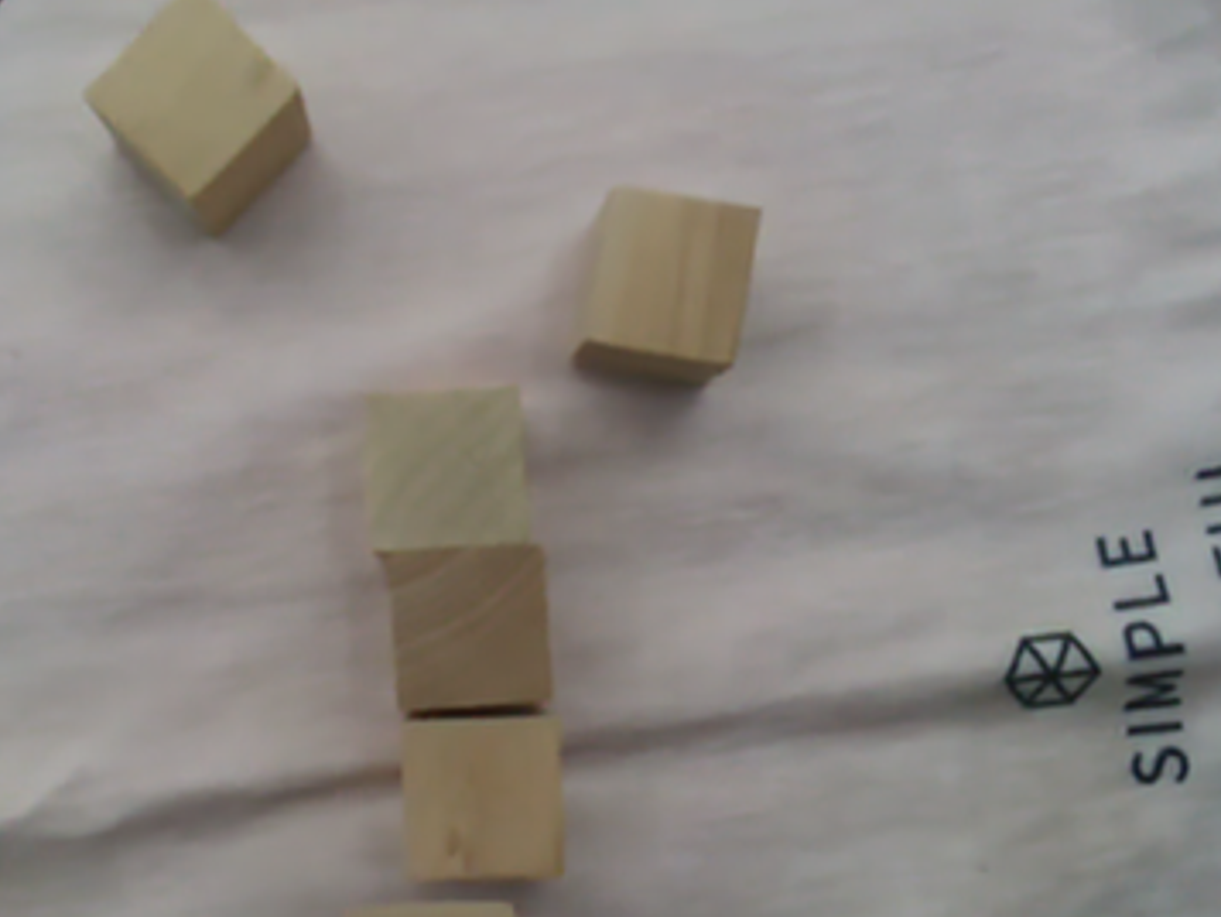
The physical width of the wooden cube @ (480, 761) comes out to 1.2 in.
As far as I can tell, the small block @ (470, 607) is 11.4 in from the camera.
To fit around the small block @ (470, 607), the fingers should spread 1.1 in.
